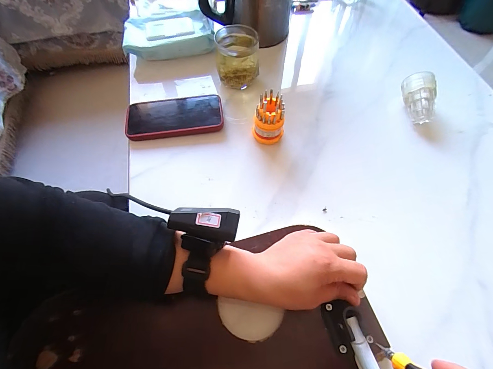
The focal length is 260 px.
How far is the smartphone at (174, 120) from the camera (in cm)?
44.6
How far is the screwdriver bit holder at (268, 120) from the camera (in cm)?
40.5
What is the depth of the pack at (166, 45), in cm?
53.3
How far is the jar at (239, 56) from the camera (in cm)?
47.2
